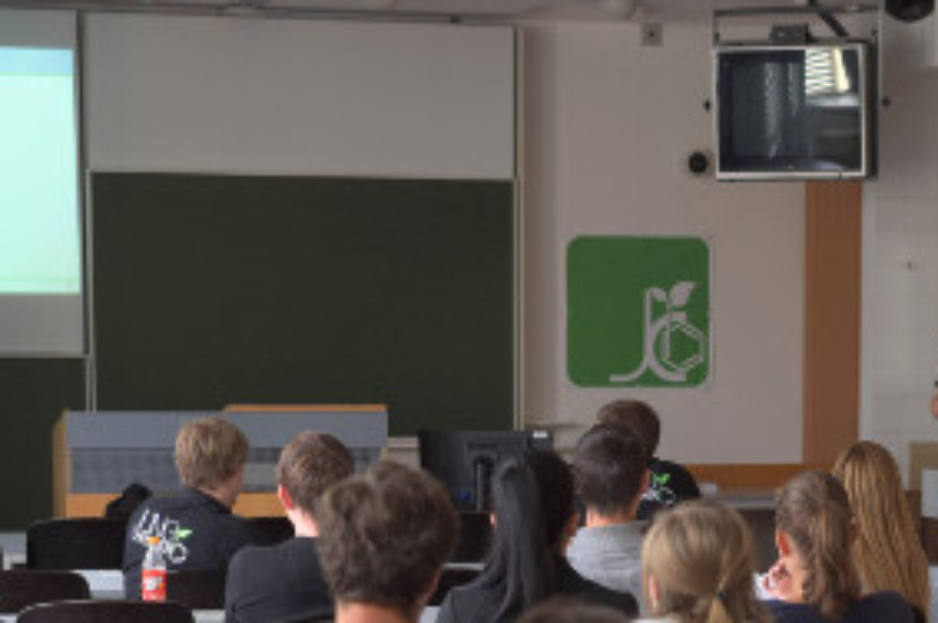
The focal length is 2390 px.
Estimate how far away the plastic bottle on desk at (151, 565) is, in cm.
661.9
